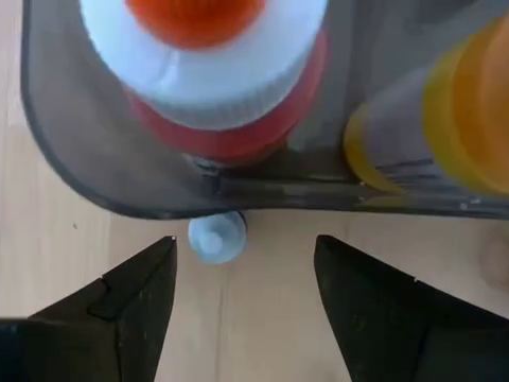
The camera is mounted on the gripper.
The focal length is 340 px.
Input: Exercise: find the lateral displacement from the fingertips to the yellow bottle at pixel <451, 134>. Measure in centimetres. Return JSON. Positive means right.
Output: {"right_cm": 3}
